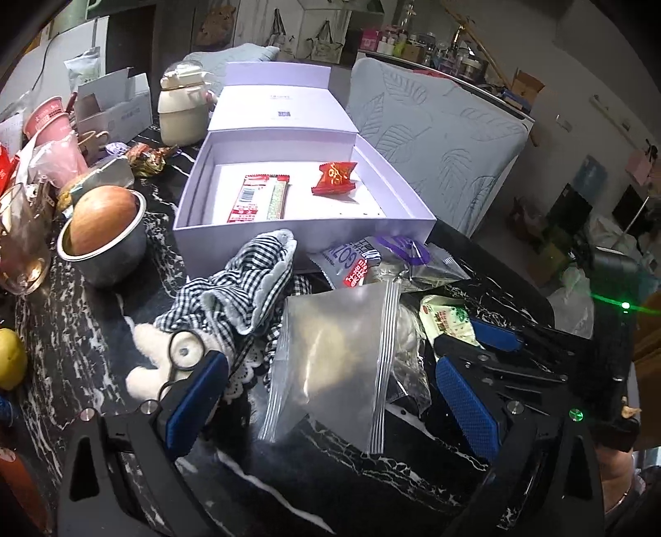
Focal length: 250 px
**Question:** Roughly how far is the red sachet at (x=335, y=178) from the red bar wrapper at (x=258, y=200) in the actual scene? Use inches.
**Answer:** 3.8

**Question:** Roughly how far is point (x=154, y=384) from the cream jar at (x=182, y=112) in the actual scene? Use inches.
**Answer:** 16.6

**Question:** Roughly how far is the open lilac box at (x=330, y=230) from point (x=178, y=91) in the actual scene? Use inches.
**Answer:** 14.8

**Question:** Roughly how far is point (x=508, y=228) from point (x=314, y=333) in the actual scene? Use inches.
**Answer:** 101.4

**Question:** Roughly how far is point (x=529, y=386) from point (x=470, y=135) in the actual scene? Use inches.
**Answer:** 21.6

